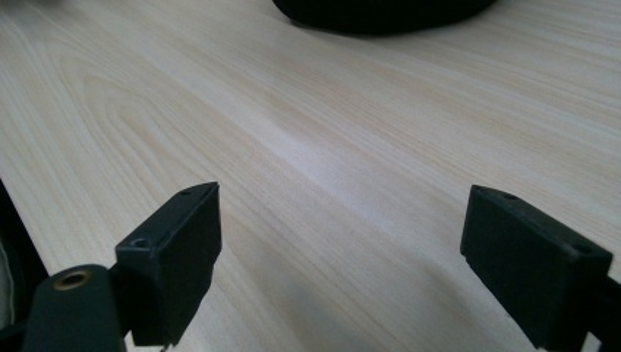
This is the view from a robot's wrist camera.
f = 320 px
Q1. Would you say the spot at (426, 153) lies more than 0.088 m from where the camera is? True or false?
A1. True.

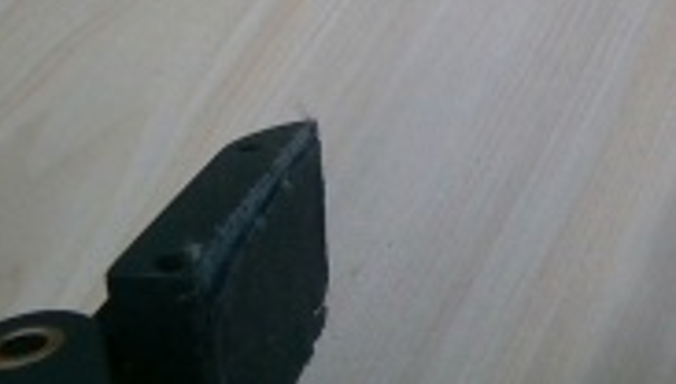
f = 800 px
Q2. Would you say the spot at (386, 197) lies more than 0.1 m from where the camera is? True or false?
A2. True.

